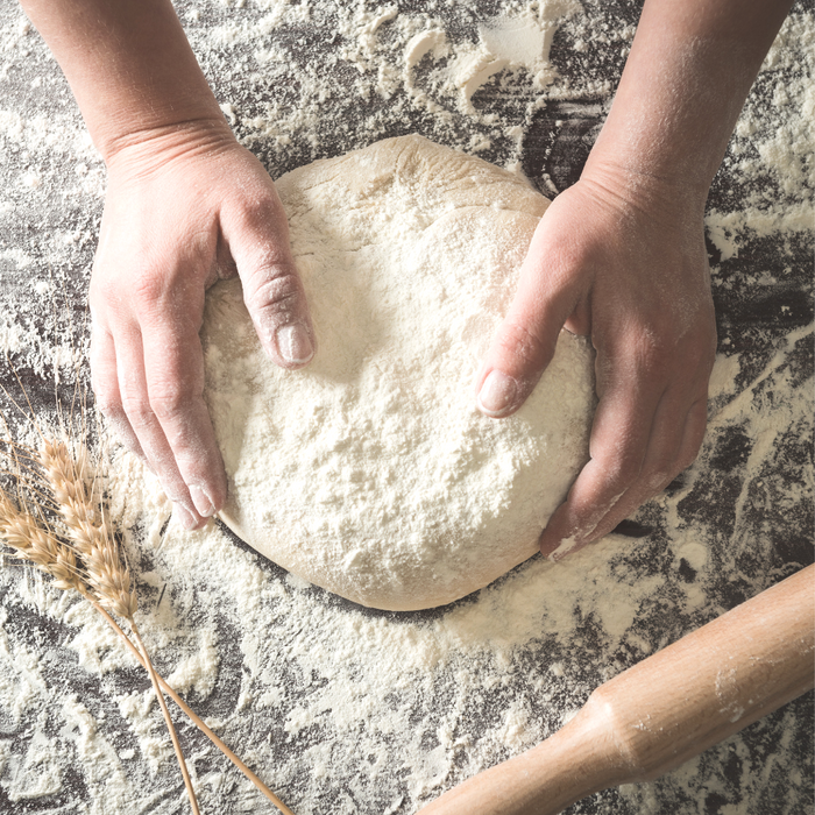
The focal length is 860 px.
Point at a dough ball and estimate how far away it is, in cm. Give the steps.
Location: (394, 384)
Edges: (383, 608), (408, 136)
Apparent size = √((408 - 383)² + (608 - 136)²) = 473 px
True size ≈ 20.5 cm
Distance = focal length × true size / apparent size = 860 × 20.5 / 473 = 37.3 cm
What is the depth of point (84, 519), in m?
0.423
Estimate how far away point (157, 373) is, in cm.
36.8
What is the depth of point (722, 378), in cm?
43.7
